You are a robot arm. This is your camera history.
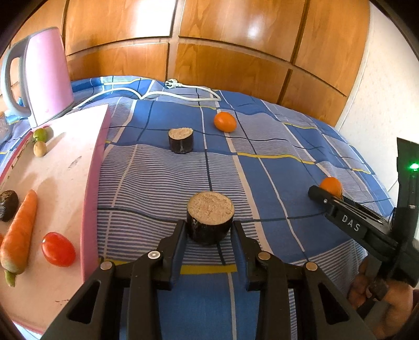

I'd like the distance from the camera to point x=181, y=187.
I'd say 16.1 cm.

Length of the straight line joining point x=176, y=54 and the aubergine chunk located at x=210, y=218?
Close to 46.9 cm.

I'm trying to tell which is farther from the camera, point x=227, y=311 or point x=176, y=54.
point x=176, y=54

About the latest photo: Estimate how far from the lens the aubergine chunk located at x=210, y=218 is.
Depth: 10.6 cm.

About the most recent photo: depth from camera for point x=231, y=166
Looks like 20.2 cm.

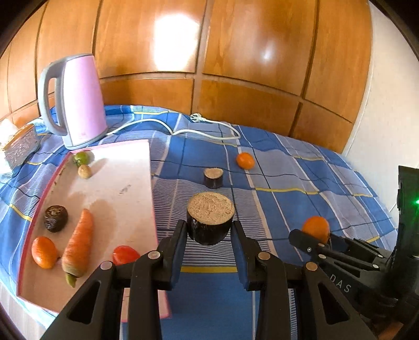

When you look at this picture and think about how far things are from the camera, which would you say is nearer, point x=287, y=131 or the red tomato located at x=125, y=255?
The red tomato located at x=125, y=255, it seems.

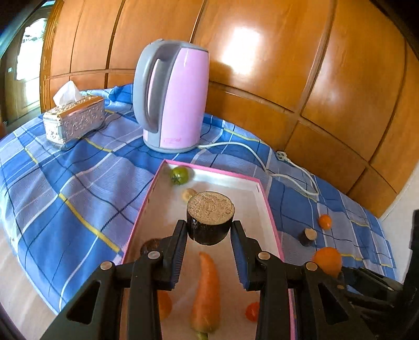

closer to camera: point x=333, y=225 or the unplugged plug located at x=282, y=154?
Point x=333, y=225 is the nearer one.

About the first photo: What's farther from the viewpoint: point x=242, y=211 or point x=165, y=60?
Point x=165, y=60.

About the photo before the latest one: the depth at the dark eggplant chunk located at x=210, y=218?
It's roughly 10.5 cm from the lens.

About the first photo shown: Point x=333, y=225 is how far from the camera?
Roughly 15.2 cm from the viewpoint.

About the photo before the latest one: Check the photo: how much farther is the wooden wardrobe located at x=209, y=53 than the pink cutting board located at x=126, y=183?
Roughly 14.0 cm.

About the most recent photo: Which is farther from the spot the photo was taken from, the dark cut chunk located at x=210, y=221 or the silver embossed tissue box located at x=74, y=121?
The silver embossed tissue box is the farther one.

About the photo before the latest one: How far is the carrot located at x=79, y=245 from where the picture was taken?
It's roughly 12.0 cm from the lens.

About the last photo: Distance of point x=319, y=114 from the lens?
The camera is 38.6 cm from point x=319, y=114.

